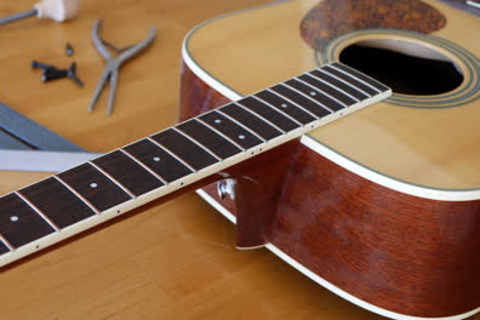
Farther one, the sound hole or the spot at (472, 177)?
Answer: the sound hole
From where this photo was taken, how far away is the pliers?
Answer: 86.7 centimeters
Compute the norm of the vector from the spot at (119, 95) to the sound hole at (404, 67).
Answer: 25.5 centimeters
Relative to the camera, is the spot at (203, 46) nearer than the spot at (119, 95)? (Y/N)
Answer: Y
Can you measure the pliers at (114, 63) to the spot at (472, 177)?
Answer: 37.6 centimeters
